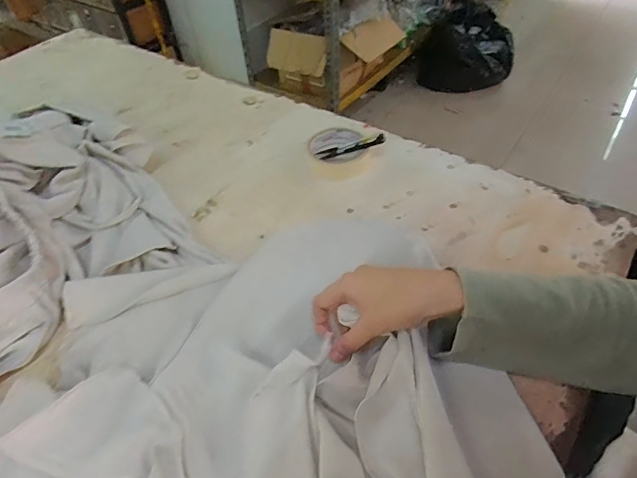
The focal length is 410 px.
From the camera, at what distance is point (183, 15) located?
6.384ft

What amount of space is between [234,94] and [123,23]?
5.239 feet

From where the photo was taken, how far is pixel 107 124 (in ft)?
1.854

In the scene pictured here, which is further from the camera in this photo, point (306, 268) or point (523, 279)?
point (306, 268)

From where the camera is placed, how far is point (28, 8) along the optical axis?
2108 millimetres

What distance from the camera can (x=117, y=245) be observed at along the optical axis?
1.550ft

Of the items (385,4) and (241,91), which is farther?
(385,4)

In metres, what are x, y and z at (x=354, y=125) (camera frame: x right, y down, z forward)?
(0.056, -0.176, 0.632)

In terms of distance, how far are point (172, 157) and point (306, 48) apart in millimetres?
1174

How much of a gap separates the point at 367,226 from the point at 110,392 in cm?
31.9

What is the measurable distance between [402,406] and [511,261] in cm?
21.5

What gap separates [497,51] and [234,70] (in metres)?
1.301

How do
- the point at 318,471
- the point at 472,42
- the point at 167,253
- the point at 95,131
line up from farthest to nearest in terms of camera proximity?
1. the point at 472,42
2. the point at 95,131
3. the point at 167,253
4. the point at 318,471

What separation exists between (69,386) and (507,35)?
232.0 cm

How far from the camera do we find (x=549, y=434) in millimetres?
332

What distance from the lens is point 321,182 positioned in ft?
1.780

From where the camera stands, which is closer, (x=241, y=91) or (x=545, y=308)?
(x=545, y=308)

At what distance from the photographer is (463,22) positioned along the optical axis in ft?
6.739

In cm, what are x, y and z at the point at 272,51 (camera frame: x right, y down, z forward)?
(-18.9, -77.8, 169.0)

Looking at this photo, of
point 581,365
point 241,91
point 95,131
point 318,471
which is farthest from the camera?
point 241,91

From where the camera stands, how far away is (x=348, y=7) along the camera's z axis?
5.228 ft

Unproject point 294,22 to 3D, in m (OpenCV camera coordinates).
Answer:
(-0.090, -0.820, 1.541)

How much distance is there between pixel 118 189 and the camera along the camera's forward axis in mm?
518
